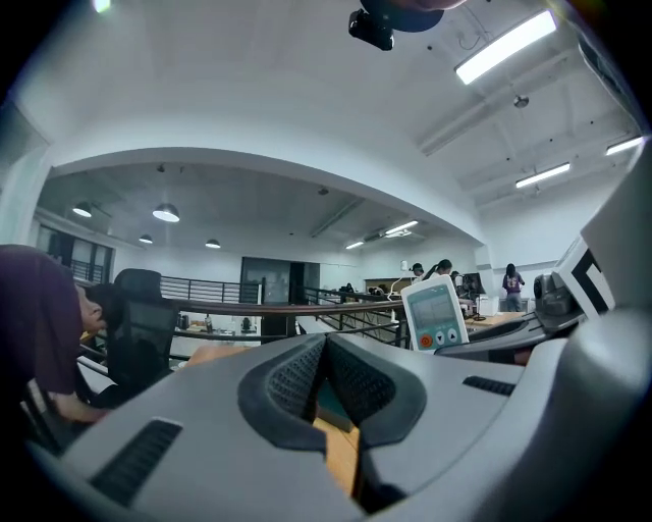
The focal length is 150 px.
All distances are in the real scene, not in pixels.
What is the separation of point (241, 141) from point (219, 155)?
0.228 meters

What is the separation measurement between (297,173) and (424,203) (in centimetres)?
181.4

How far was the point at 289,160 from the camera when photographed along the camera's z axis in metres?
1.182

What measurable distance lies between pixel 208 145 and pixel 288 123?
2.671ft

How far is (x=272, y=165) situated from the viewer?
3.878 feet

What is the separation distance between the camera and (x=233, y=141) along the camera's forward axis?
3.291 ft

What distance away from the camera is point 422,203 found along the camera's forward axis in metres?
1.929

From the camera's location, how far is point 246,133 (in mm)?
1056

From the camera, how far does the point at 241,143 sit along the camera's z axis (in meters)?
1.031

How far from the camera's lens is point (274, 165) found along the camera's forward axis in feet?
3.895

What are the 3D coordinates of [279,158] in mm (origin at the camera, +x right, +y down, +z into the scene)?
(-405, -866, 1144)

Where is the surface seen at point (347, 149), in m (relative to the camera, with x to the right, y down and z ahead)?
(0.232, -1.242, 1.503)

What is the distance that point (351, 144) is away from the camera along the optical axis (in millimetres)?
1548

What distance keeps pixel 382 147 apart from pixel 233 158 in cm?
185.8

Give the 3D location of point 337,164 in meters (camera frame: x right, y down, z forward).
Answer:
(0.105, -0.954, 1.394)

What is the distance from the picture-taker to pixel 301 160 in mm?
1232
